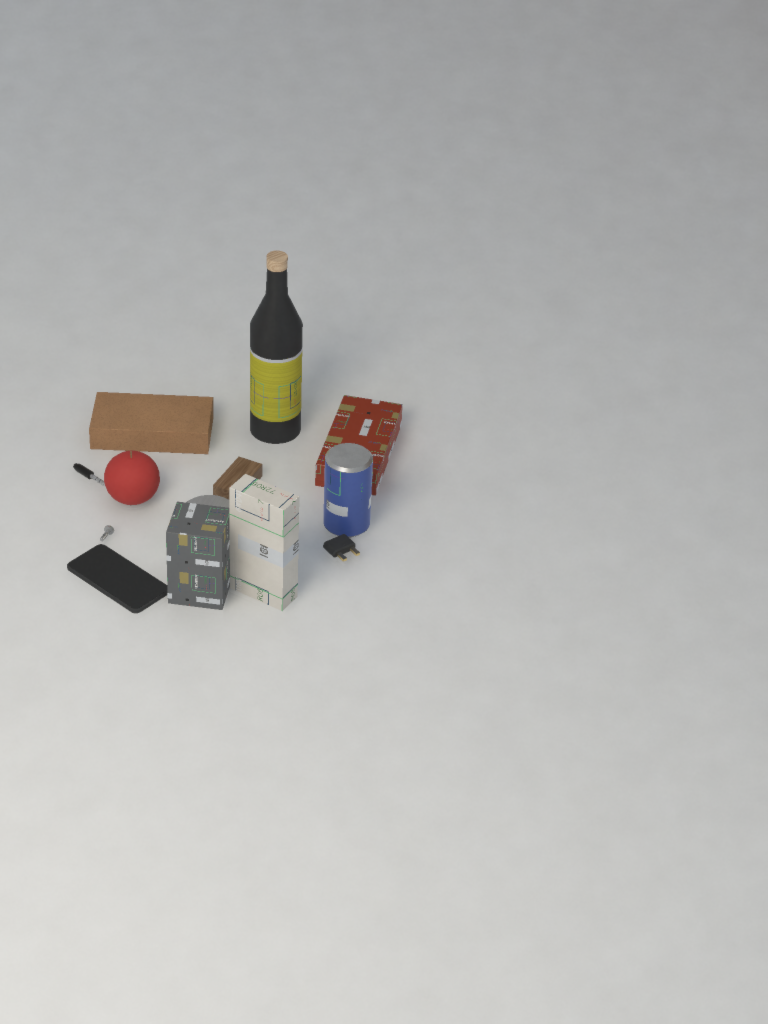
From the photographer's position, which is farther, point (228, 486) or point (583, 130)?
point (583, 130)

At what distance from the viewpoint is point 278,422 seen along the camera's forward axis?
3222 millimetres

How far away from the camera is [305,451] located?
3.234 metres

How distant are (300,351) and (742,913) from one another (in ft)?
3.523

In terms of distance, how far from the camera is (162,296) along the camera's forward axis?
11.633ft

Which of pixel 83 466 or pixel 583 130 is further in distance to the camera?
pixel 583 130

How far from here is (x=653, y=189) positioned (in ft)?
12.723

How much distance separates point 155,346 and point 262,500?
656 mm

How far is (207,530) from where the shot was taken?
288.3cm

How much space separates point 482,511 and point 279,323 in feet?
1.294

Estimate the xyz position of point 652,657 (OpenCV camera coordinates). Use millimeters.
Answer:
(356, 193, 2908)

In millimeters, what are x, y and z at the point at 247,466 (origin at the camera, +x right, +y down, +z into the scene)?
(-197, -66, 3164)

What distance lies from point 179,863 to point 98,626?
1.439 ft

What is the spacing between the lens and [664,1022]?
2.434 m

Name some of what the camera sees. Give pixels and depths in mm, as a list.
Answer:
- plug (87, 473): 3154 mm

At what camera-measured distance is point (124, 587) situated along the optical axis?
296.5 cm

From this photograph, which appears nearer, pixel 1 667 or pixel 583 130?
pixel 1 667

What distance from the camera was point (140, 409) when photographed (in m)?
3.235
